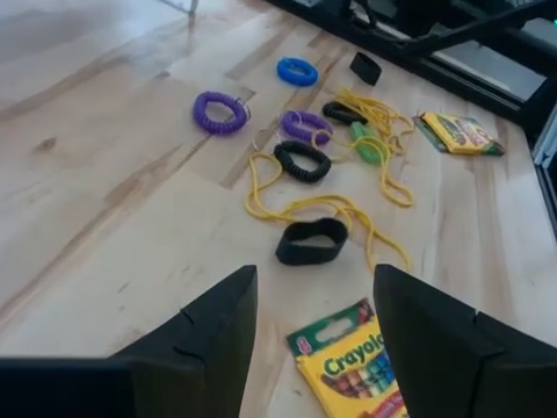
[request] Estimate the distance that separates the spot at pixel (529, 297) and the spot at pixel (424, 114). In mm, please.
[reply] approx. 263 mm
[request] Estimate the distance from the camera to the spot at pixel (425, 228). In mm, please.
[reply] approx. 338 mm
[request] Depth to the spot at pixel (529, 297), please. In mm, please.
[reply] approx. 319 mm
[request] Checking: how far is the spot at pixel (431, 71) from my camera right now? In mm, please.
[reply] approx. 593 mm
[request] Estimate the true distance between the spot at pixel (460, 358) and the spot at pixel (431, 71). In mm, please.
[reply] approx. 619 mm
